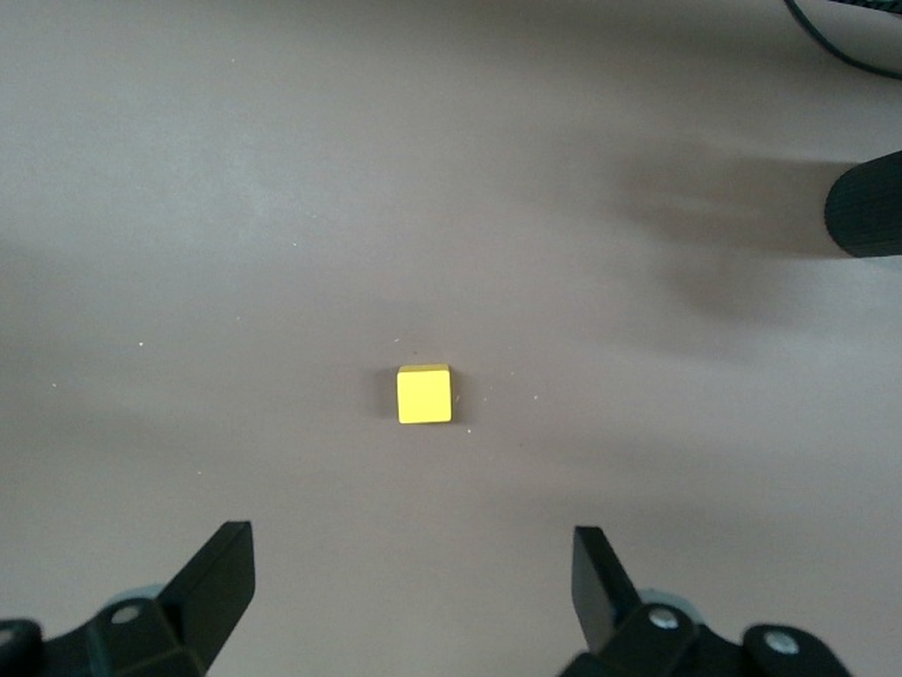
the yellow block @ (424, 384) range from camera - 20.3 in
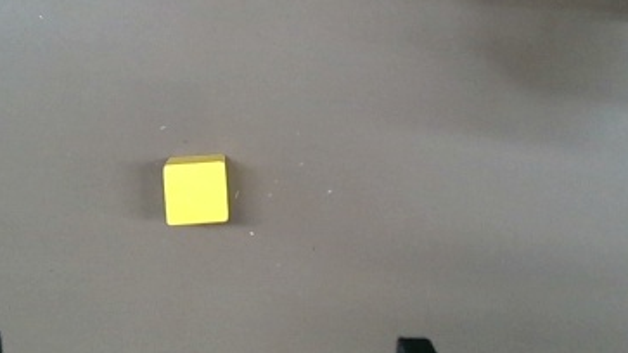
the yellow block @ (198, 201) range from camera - 21.2 in
